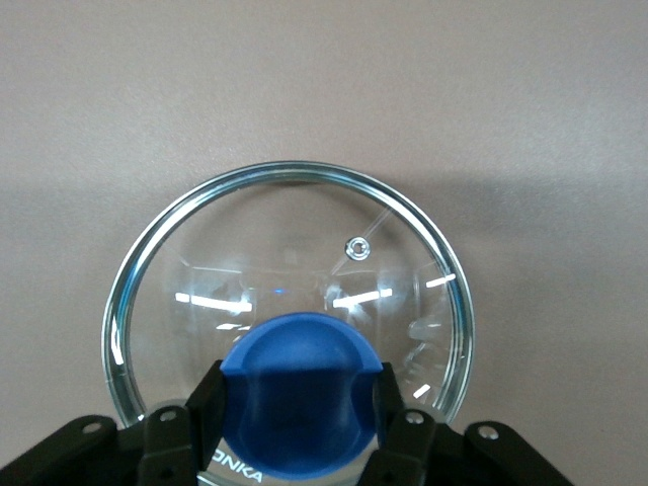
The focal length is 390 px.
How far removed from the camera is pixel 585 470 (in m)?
0.237

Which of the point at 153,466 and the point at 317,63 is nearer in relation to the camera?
the point at 153,466

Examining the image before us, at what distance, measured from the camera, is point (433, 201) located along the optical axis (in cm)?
21.2

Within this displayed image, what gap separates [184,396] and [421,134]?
19.5cm

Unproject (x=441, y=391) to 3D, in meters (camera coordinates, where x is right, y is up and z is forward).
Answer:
(0.060, -0.075, 0.204)

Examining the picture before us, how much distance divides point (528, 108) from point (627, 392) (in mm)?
176

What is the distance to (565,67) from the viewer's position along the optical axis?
0.202 metres

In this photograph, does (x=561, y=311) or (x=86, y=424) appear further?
(x=561, y=311)

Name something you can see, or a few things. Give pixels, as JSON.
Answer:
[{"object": "glass lid", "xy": [288, 295]}]

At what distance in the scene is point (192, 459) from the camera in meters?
0.090

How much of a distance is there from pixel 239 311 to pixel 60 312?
0.104m

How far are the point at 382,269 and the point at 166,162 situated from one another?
0.127 meters

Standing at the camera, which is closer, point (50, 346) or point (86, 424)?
point (86, 424)

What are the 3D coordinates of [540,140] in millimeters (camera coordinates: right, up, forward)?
(113, 57, 208)

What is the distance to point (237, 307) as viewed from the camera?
210 mm

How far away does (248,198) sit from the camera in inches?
7.96

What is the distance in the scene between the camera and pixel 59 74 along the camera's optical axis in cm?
20.0

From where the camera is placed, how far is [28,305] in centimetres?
21.8
